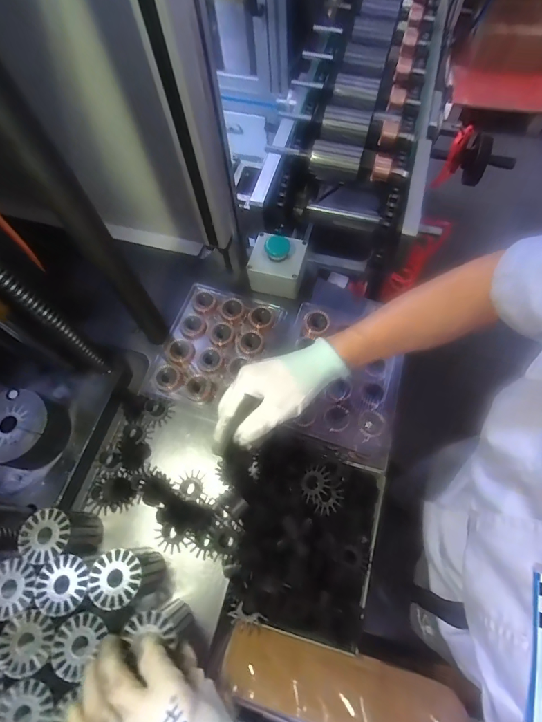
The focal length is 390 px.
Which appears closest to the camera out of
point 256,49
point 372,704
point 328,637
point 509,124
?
point 372,704

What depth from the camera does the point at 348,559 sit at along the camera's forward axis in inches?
19.03

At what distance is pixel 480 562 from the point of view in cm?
34.1

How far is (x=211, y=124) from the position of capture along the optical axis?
0.420 m

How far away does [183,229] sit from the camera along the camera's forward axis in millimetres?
642

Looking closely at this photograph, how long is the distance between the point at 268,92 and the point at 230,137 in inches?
7.10

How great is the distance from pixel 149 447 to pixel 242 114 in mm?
893

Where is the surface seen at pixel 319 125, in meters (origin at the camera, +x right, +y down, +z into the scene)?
(0.085, -0.414, 0.660)

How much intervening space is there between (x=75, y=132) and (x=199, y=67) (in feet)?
0.798

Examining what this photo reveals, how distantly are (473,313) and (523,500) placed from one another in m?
0.186

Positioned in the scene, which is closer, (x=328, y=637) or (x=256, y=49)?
(x=328, y=637)

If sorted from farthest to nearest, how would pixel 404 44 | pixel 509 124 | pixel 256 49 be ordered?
pixel 509 124 > pixel 256 49 > pixel 404 44

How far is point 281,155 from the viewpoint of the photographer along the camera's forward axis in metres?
0.640

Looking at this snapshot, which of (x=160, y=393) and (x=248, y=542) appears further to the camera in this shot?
(x=160, y=393)

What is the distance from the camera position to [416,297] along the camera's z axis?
0.397 metres

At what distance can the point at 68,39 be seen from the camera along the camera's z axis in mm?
407

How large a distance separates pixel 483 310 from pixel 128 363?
18.61 inches

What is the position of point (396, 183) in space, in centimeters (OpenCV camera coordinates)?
(21.3, -30.0, 63.3)

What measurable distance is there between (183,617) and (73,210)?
0.452m

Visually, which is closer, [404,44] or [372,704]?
[372,704]

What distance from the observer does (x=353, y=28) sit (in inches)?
30.33

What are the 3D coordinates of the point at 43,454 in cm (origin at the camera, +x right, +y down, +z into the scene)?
(-28.9, 11.8, 50.7)

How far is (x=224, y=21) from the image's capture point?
82.6 cm
